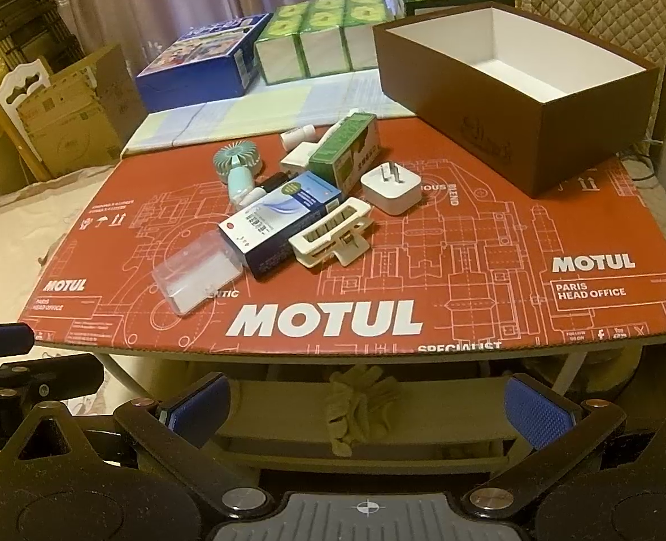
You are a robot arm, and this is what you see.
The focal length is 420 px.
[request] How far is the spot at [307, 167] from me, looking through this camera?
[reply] Approximately 49.8 centimeters.
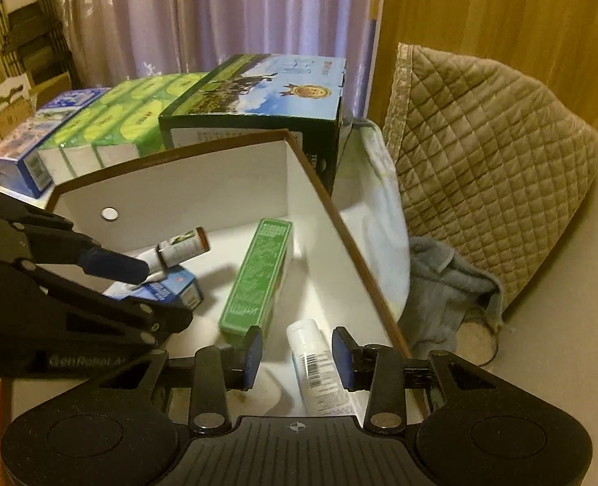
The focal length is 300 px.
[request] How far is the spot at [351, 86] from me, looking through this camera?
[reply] Approximately 117.9 centimeters.
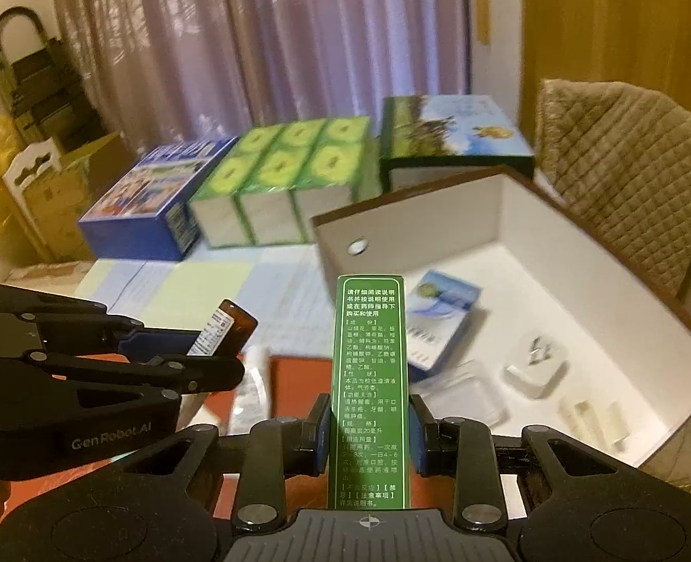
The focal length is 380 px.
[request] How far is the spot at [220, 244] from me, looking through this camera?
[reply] Approximately 57.4 centimeters.
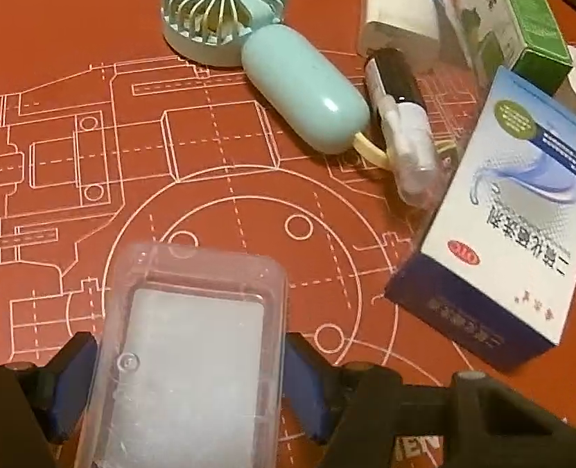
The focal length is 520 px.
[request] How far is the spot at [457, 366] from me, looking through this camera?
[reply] Approximately 19.6 centimeters.
